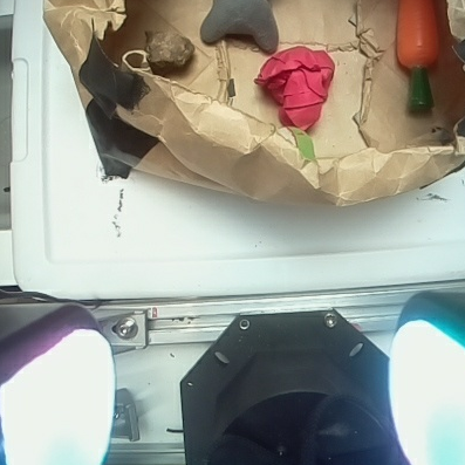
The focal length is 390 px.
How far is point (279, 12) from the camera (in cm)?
29.9
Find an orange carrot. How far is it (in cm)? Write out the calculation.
Pixel: (417, 45)
Endpoints: (397, 26), (436, 26)
Size in the image = 436 − 397 = 39 px
Physical size ≈ 2.7 cm
Distance from the camera = focal length × physical size / size in the image = 390 × 2.7 / 39 = 27.0 cm
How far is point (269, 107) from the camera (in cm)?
29.1
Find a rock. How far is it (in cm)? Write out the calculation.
Pixel: (170, 50)
Endpoints: (169, 32), (169, 72)
Size in the image = 72 − 32 = 40 px
Physical size ≈ 2.9 cm
Distance from the camera = focal length × physical size / size in the image = 390 × 2.9 / 40 = 28.3 cm
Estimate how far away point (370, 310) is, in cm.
28.3
